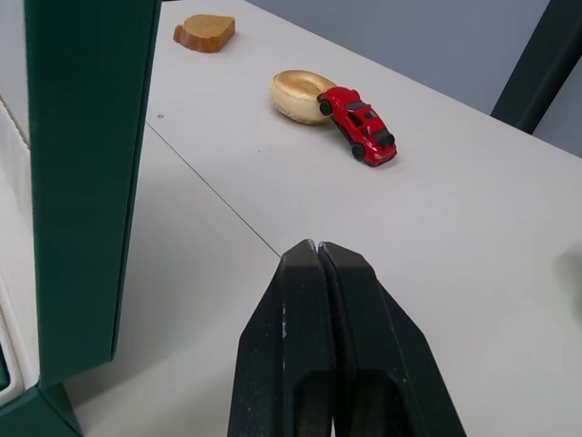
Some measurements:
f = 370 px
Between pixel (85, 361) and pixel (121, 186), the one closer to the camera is pixel (121, 186).
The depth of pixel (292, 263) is 7.7 cm.
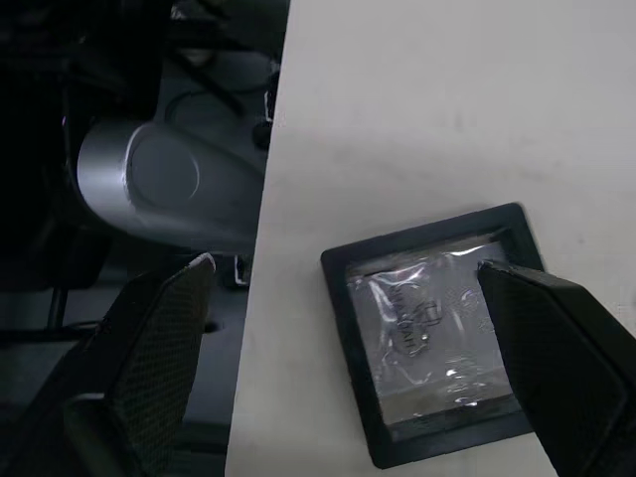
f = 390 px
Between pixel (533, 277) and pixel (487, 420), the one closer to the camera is pixel (533, 277).
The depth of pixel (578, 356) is 6.5 cm.
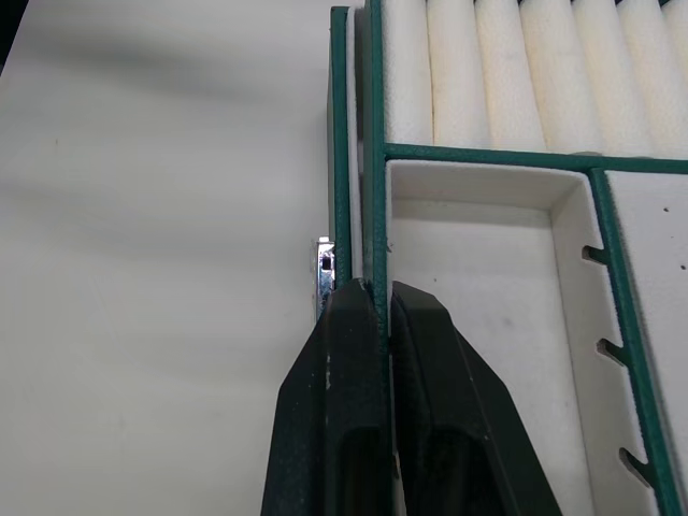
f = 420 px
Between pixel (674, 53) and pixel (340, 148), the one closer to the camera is pixel (340, 148).
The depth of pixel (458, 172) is 10.9 cm.
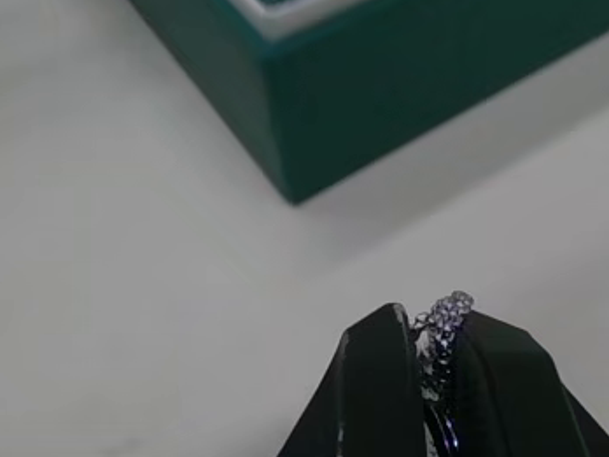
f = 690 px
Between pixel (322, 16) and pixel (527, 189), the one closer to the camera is pixel (322, 16).
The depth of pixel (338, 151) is 19.4 cm.
